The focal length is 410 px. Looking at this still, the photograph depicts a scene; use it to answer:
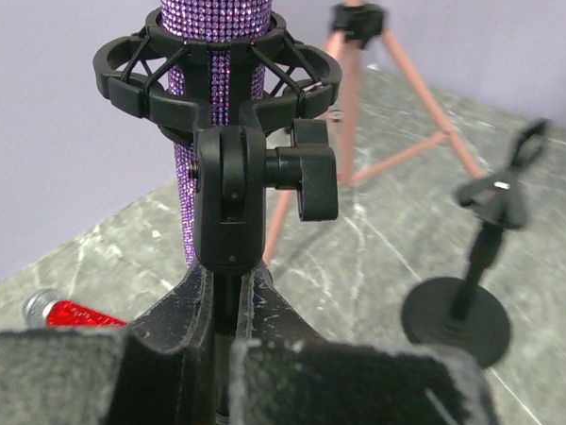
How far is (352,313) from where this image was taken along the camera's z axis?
1.551ft

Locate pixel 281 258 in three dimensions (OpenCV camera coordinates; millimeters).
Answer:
(-3, 60, 537)

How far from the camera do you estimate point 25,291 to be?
0.52 meters

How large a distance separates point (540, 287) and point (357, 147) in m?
0.34

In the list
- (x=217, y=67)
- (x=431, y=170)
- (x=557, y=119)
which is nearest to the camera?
(x=217, y=67)

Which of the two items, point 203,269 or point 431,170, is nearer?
point 203,269

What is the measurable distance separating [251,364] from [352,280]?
485 millimetres

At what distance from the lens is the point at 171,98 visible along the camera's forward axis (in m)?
0.13

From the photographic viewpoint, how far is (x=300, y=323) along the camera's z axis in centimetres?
8.5

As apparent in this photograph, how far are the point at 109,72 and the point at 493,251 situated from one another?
0.33 m

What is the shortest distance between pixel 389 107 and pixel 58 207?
598 millimetres

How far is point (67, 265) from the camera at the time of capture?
1.793ft

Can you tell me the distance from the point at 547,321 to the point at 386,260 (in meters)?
0.18

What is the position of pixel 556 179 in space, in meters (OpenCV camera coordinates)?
(0.392, -0.047, 0.612)

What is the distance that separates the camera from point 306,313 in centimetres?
47.6

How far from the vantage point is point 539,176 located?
62.1cm

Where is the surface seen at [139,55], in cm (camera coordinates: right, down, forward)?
(-5.4, -5.9, 14.8)

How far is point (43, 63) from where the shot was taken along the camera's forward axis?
0.47 meters

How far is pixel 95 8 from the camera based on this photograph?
479 mm

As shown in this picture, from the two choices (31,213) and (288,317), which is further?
(31,213)

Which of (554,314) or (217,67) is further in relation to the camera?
(554,314)

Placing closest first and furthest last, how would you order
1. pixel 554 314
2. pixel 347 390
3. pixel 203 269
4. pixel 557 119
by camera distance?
pixel 347 390
pixel 203 269
pixel 554 314
pixel 557 119

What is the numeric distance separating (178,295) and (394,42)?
0.42 meters
